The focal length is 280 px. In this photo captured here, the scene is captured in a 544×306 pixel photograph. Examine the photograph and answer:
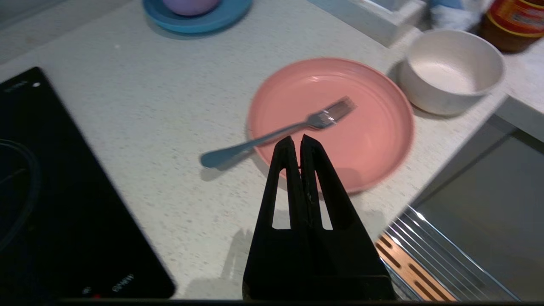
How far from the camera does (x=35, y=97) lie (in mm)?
394

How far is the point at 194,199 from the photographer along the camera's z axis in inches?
12.82

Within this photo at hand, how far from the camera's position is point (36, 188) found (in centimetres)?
32.7

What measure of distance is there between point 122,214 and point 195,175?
0.303 feet

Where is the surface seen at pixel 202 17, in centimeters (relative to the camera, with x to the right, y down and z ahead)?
(-11.3, -22.6, 44.5)

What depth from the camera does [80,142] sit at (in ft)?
1.174

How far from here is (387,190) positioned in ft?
1.039

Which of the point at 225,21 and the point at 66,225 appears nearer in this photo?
the point at 66,225

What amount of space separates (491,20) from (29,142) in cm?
64.1

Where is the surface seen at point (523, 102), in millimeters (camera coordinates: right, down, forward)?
(332, -72, 360)

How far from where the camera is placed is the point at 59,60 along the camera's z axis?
440 mm

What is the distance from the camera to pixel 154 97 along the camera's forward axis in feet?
1.315

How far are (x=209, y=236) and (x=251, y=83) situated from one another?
22.0cm

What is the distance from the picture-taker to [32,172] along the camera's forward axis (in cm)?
33.7

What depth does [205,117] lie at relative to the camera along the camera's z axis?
38.2 centimetres

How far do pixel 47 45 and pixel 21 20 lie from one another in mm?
100

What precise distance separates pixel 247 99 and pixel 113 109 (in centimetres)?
19.3

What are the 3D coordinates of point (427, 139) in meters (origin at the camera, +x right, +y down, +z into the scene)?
(0.192, -0.021, 0.340)

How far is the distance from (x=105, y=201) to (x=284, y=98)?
0.824 feet
